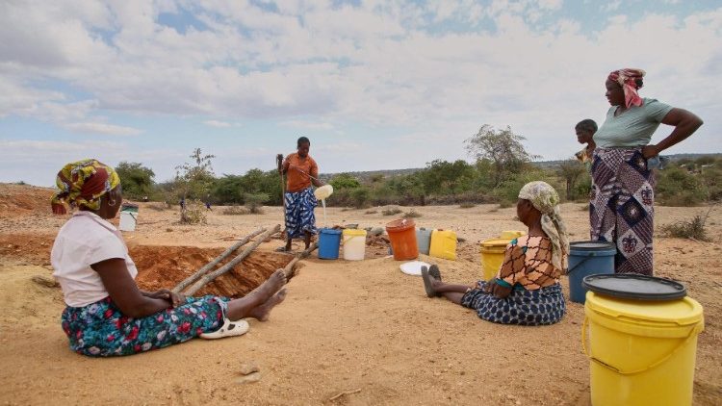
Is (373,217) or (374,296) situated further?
(373,217)

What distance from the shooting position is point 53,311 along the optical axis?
4.83 metres

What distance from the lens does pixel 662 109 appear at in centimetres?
360

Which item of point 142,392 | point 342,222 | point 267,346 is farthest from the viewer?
point 342,222

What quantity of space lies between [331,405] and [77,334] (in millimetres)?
1555

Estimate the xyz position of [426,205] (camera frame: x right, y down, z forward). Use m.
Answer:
(2.70, 0.10, 18.42)

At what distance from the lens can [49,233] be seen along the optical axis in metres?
8.48

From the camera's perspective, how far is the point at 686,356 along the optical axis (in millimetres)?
1950

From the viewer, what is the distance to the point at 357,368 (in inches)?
110

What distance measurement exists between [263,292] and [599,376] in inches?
88.5

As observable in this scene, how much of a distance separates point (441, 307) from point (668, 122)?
2.38m

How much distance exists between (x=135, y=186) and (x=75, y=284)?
833 inches

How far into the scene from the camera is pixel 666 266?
5.76 metres

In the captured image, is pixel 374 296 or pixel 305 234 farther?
pixel 305 234

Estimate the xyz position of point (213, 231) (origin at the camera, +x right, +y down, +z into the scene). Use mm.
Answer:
(-3166, 608, 9641)

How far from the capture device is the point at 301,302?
14.4 ft

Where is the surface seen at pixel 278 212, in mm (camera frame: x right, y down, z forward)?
(-3427, 381, 18734)

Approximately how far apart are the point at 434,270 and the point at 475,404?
222 cm

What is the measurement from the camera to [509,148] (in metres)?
21.5

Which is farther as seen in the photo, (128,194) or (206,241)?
(128,194)

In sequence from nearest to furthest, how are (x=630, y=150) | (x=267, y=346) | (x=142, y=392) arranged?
1. (x=142, y=392)
2. (x=267, y=346)
3. (x=630, y=150)

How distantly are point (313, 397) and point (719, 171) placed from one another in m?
20.7

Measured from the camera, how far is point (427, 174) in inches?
811
